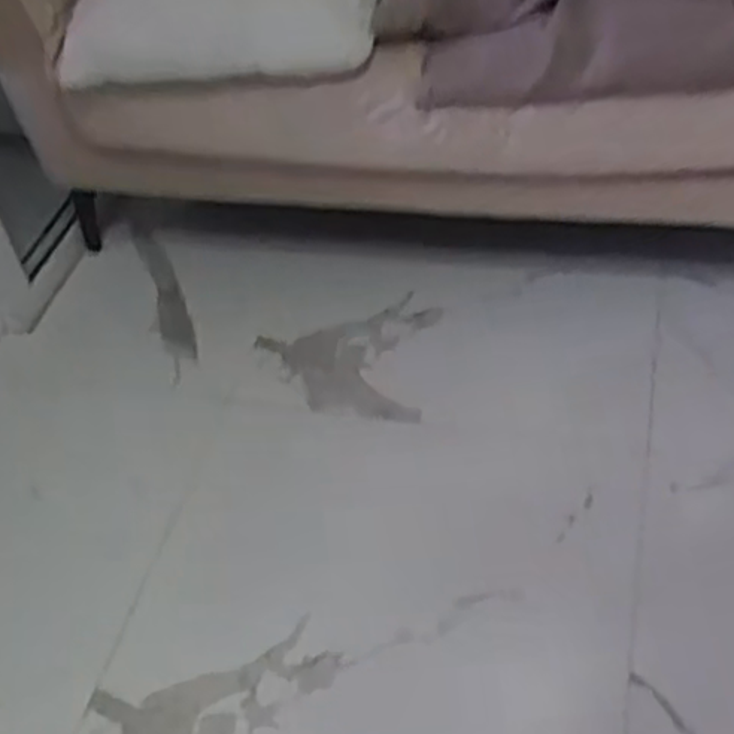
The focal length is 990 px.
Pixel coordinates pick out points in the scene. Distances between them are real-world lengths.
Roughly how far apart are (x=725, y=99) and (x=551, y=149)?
210 millimetres

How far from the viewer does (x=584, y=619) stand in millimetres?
1152

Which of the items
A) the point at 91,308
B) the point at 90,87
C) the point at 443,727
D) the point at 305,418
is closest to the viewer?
the point at 443,727

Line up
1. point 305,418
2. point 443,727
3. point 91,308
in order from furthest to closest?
point 91,308 → point 305,418 → point 443,727

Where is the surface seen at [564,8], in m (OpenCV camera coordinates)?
(0.214, -0.389, 1.076)

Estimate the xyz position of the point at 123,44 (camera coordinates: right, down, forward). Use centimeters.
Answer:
(-30.3, -40.1, 123.1)

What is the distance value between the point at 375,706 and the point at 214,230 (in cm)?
99.1

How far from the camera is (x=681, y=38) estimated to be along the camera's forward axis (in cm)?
109.1

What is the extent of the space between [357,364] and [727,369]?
54.5 centimetres

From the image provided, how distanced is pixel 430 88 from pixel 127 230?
78.9 centimetres

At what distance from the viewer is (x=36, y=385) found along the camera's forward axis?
154.7 cm

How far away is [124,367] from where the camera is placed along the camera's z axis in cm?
158.0

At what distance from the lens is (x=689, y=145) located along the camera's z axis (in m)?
1.208

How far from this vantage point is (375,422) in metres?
1.436

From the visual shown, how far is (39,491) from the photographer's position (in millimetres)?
1527

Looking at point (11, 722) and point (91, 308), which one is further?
point (91, 308)

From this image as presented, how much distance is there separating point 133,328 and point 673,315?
854mm

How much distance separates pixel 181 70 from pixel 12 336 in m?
0.562

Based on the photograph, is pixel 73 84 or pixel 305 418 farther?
pixel 305 418

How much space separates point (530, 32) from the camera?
1.102 metres

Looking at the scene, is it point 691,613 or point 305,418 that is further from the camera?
point 305,418

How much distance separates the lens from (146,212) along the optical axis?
175.8 centimetres

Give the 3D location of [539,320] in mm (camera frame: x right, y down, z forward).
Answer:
(266, -73, 1530)
